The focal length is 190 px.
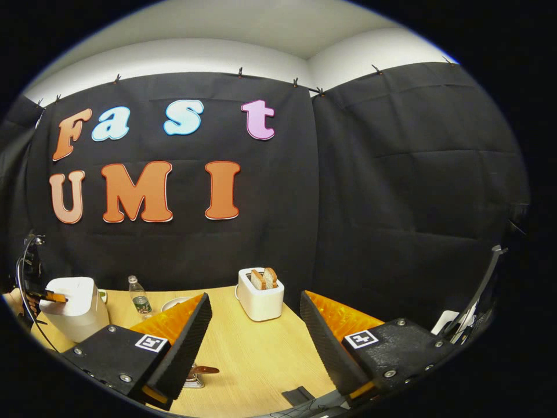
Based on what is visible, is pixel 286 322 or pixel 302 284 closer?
pixel 286 322

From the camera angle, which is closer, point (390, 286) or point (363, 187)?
point (390, 286)

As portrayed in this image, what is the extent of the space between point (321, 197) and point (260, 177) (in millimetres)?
384

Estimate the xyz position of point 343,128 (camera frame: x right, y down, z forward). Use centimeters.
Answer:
(38.7, -52.3, 93.2)

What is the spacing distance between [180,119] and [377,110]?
0.999 metres

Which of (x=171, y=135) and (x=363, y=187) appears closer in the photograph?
(x=171, y=135)

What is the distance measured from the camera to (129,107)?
0.572 m

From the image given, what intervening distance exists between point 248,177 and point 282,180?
0.615 ft

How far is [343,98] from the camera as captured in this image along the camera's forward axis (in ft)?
2.953

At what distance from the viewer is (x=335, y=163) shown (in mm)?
989

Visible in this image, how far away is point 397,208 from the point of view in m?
0.703

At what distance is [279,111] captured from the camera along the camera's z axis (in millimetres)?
953

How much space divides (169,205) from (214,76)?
2.848 ft

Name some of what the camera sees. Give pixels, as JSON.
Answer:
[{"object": "bare table", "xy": [250, 360]}]

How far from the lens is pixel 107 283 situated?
575mm

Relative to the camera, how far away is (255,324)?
529mm

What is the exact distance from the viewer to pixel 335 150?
0.981 m

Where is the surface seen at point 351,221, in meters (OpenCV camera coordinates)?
(0.374, 0.069, 0.895)
